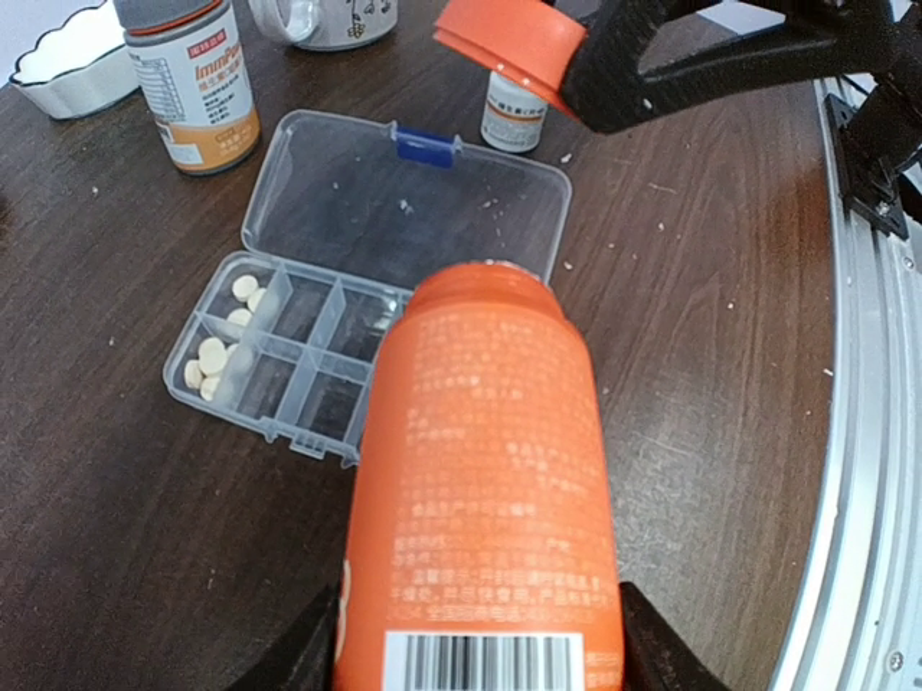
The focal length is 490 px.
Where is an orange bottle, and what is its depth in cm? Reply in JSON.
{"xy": [481, 576], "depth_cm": 6.3}
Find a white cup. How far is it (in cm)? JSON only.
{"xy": [311, 25], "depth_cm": 24.6}
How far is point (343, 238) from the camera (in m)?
0.209
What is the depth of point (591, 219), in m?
0.231
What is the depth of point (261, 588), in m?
0.144
